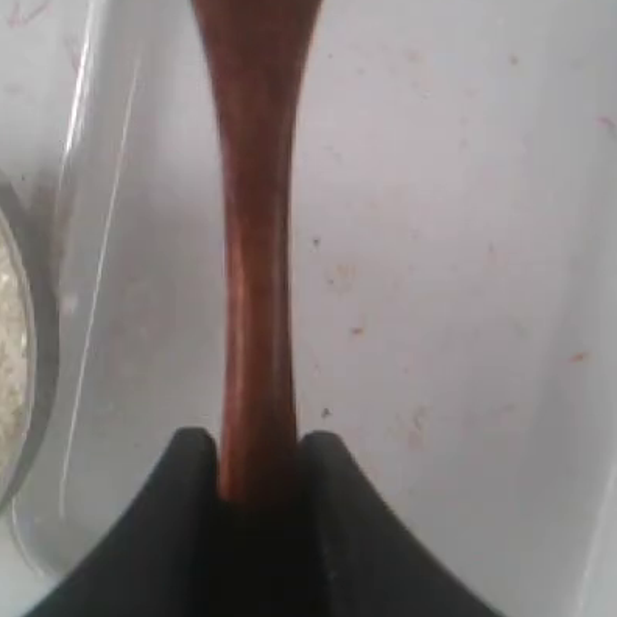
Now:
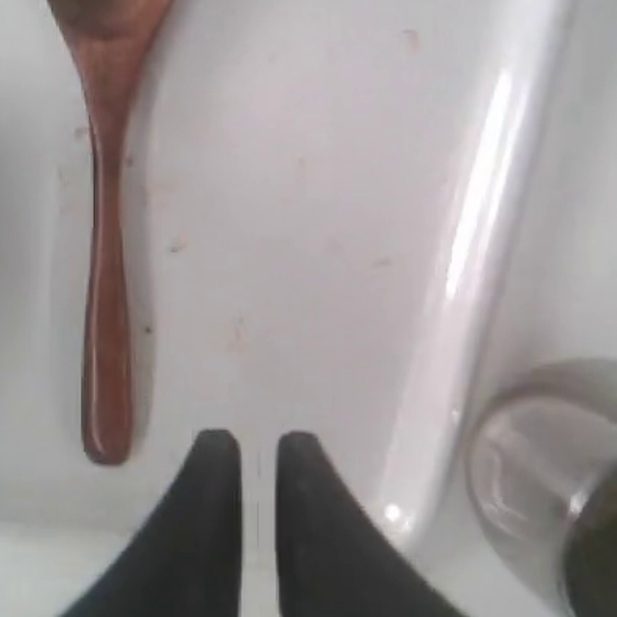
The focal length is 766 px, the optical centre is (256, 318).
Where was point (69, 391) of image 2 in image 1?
hidden
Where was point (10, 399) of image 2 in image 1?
hidden
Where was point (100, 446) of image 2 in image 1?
hidden
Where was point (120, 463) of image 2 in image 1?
hidden
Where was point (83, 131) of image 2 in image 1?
hidden
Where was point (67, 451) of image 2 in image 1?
hidden
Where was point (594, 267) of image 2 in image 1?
out of view
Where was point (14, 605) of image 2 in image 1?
out of view
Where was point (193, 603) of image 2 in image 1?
on the gripper
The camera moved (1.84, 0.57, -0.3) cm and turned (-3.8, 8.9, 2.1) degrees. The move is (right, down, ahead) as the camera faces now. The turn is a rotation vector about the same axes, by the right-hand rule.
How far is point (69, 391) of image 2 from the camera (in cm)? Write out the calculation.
In image 1: hidden, so can't triangulate
Depth by eye ≈ 25.4 cm
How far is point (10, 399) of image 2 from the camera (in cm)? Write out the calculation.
In image 1: hidden, so can't triangulate
Depth by eye ≈ 25.3 cm
